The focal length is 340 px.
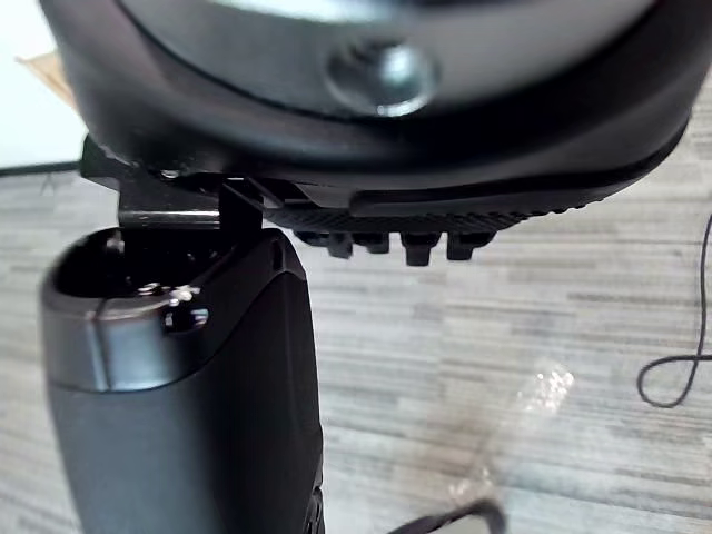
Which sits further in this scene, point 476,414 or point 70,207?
point 70,207

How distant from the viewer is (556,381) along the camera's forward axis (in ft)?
1.889

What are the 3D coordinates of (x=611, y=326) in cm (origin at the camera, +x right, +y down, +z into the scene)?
(42.6, 9.5, 57.7)

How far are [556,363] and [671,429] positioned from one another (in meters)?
0.188

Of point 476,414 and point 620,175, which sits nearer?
point 620,175

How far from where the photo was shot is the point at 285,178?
0.197 ft

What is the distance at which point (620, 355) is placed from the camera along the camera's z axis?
563mm

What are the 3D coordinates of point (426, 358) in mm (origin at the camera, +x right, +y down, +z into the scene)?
(121, 166, 638)

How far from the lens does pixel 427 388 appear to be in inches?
24.57

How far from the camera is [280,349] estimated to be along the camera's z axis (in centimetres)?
7.5

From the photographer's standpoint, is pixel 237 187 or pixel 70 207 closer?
pixel 237 187

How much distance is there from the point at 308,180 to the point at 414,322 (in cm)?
62.3

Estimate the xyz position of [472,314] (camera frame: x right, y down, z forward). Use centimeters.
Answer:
(20.7, 8.2, 63.7)

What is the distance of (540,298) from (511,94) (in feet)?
2.119

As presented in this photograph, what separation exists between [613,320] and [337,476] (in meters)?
0.565

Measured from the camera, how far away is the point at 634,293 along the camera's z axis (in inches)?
22.86

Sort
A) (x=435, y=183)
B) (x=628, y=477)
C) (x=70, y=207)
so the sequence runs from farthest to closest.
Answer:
(x=70, y=207), (x=628, y=477), (x=435, y=183)

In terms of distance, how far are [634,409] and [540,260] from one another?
281mm

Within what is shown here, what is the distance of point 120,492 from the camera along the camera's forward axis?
5.1cm

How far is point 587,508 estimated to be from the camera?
1.722ft

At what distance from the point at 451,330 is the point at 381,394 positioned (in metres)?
0.181

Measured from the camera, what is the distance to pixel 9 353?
0.924m

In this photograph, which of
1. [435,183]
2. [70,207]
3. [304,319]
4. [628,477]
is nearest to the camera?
[435,183]
